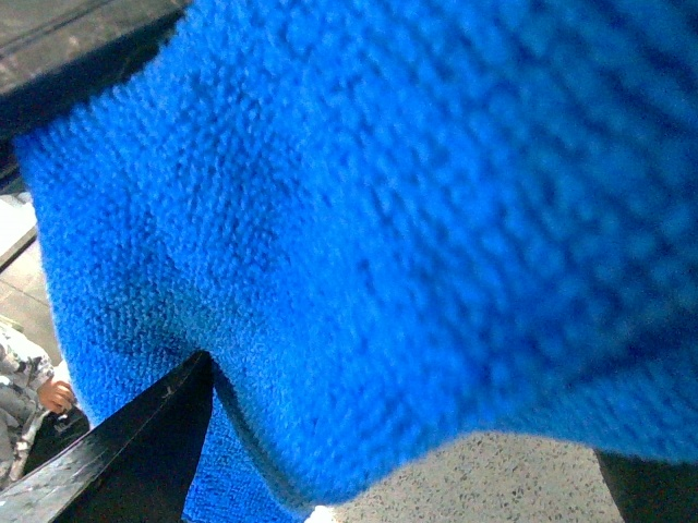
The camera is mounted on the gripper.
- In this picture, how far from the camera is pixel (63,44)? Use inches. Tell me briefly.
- Pixel (63,44) has a depth from the camera of 2.4 in.
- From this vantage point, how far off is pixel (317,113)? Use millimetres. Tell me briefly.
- From where the picture was taken, pixel (317,113) is about 56 mm away.
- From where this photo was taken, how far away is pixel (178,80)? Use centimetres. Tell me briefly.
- Pixel (178,80) appears at a camera distance of 6.1 cm.
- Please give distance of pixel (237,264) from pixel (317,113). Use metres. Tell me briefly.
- Pixel (237,264) and pixel (317,113) sit about 0.027 m from each other.
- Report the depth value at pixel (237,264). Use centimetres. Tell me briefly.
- From the viewpoint of this photo, pixel (237,264) is 7.0 cm away.
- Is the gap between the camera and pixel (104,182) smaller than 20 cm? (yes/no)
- Yes
